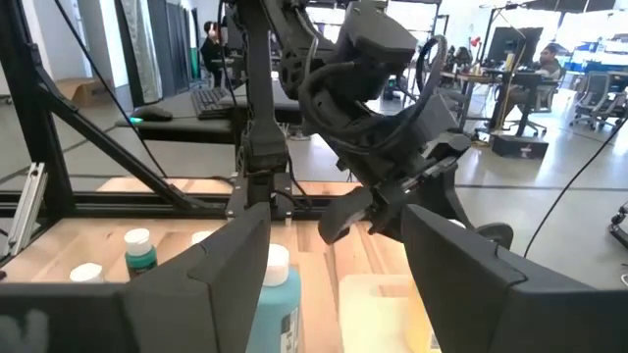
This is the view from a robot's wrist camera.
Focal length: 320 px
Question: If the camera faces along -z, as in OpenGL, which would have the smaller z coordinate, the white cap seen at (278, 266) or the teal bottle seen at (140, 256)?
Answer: The teal bottle

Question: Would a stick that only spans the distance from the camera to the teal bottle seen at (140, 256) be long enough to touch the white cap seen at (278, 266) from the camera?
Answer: Yes

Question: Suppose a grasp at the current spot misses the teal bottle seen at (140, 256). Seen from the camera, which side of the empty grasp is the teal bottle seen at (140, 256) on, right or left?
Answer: Left

